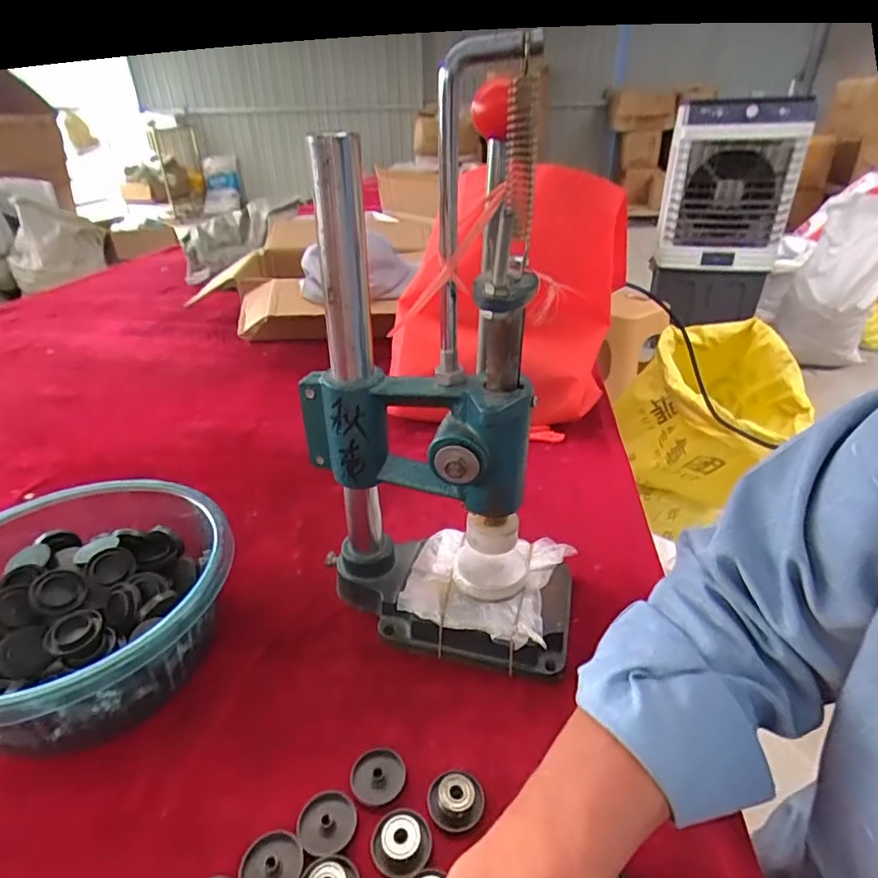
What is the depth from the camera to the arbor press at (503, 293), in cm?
37.1
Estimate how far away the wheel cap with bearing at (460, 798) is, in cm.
32.2
